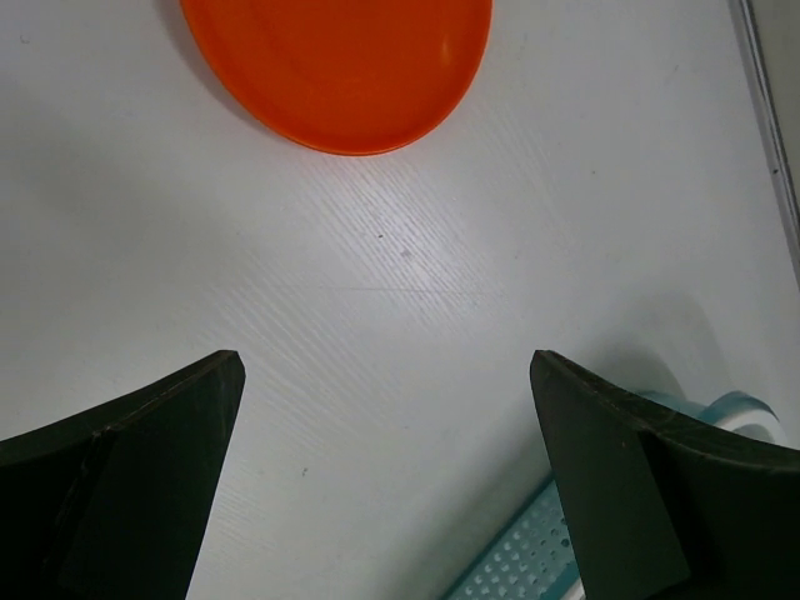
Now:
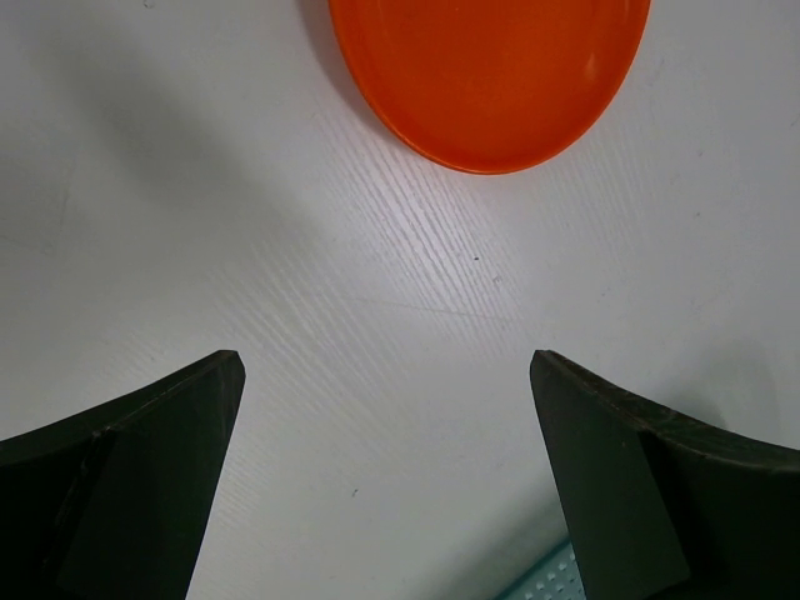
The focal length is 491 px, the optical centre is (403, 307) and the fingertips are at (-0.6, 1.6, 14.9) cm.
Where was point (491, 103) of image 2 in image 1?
[363, 91]
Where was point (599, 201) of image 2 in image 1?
[489, 168]
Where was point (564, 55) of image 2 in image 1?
[422, 40]
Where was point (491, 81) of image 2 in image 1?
[360, 72]
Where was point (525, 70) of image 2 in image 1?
[389, 57]
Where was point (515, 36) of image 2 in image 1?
[373, 29]
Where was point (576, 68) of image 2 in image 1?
[436, 49]
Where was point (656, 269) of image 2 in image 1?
[563, 228]
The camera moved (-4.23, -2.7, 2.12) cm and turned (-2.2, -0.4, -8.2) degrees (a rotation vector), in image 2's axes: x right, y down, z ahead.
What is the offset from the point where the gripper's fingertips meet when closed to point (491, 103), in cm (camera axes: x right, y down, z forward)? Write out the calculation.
Match in image 1: (363, 91)
Lens distortion: small
With the camera's turn undone = (363, 91) rotated by (2.2, 0.4, 8.2) degrees = (399, 65)
Shift in x = 399 − 491 = -92 px
Pixels from centre = 399 − 403 = -4 px
Depth = (focal length × move right − pixels from centre × move ahead) ÷ shift = (491 × (-4.23) − (-4) × 2.12) ÷ (-92) = (-2076.93 − (-8.48)) ÷ (-92) = -2068.45 ÷ (-92) = 22.5 cm
Right of the camera = (x − centre x) × depth ÷ focal length = (491 − 403) × 22.5 ÷ 491 = 4.0 cm
Down from the camera = (y − centre y) × depth ÷ focal length = (103 − 307) × 22.5 ÷ 491 = -9.3 cm
From the fingertips = (right, down, depth) − fingertips = (4.0, -9.3, 22.5) − (-0.6, 1.6, 14.9) = (4.6, -10.9, 7.6) cm
If I closed now, would that point be between the fingertips? no
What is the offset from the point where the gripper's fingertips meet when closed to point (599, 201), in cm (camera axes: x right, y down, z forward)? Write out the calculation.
Match in image 1: (489, 168)
Lens distortion: small
With the camera's turn undone = (489, 168) rotated by (2.2, 0.4, 8.2) degrees = (514, 161)
Shift in x = 514 − 599 = -85 px
Pixels from centre = 514 − 403 = 111 px
Depth = (focal length × move right − pixels from centre × move ahead) ÷ shift = (491 × (-4.23) − 111 × 2.12) ÷ (-85) = (-2076.93 − 235.32) ÷ (-85) = -2312.25 ÷ (-85) = 27.2 cm
Right of the camera = (x − centre x) × depth ÷ focal length = (599 − 403) × 27.2 ÷ 491 = 10.9 cm
Down from the camera = (y − centre y) × depth ÷ focal length = (201 − 307) × 27.2 ÷ 491 = -5.9 cm
From the fingertips = (right, down, depth) − fingertips = (10.9, -5.9, 27.2) − (-0.6, 1.6, 14.9) = (11.5, -7.5, 12.3) cm
If I closed now, would that point be between the fingertips? no
